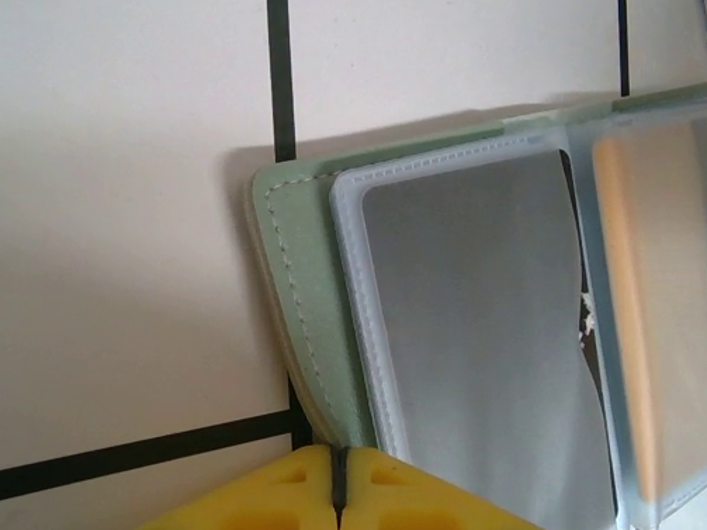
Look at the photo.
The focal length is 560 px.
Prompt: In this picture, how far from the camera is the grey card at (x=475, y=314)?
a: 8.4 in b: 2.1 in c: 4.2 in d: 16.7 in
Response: c

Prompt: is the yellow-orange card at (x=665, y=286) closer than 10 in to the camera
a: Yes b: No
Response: a

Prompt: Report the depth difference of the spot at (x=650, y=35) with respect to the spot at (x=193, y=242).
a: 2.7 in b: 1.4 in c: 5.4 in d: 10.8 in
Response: a

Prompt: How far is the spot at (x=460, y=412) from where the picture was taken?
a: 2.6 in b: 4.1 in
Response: b

